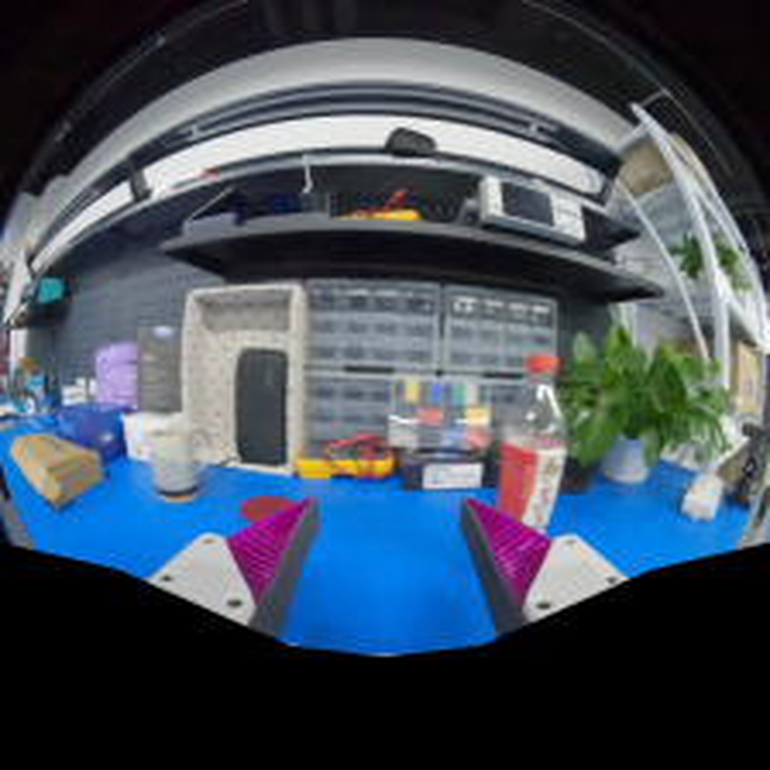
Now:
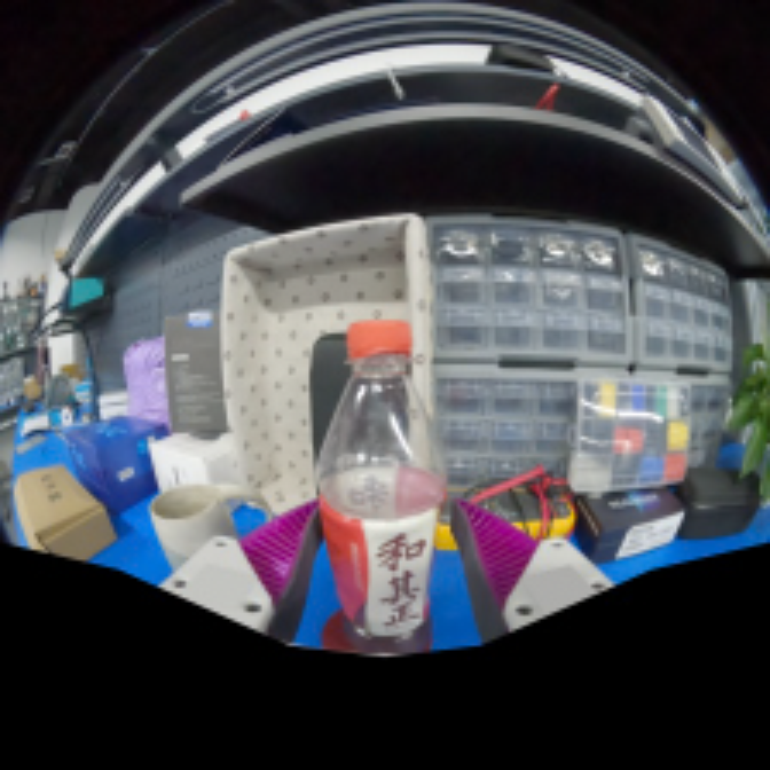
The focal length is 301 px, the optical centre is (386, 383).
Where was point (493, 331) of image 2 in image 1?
[341, 350]
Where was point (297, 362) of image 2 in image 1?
[225, 366]
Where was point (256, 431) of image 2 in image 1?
[197, 410]
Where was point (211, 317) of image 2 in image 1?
[172, 332]
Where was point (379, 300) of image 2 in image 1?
[276, 330]
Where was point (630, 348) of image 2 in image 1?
[437, 360]
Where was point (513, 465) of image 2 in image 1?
[357, 434]
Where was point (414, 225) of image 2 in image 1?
[295, 291]
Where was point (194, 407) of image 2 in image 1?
[155, 393]
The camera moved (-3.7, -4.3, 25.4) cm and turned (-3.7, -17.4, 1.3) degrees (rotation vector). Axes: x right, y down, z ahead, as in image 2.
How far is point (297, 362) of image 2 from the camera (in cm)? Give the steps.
In image 1: (225, 366)
Lens distortion: too large to triangulate
Depth ≈ 39.4 cm
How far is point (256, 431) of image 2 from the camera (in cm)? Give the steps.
In image 1: (197, 410)
Lens distortion: too large to triangulate
Depth ≈ 38.7 cm
